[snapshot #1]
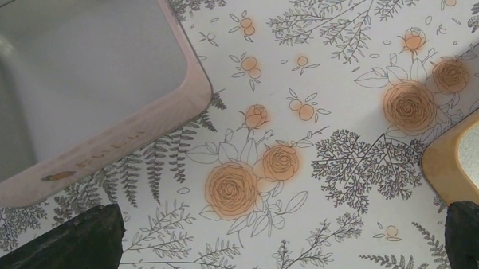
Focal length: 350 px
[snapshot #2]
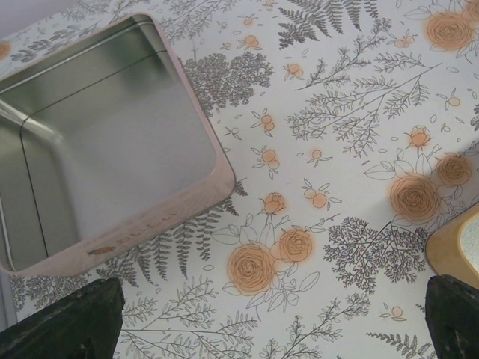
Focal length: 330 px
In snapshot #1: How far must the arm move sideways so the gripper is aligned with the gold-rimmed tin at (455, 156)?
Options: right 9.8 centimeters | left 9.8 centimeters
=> right 9.8 centimeters
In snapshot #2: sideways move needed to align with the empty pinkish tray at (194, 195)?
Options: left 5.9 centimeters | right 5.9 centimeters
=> left 5.9 centimeters
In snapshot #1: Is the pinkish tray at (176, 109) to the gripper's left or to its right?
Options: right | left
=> left
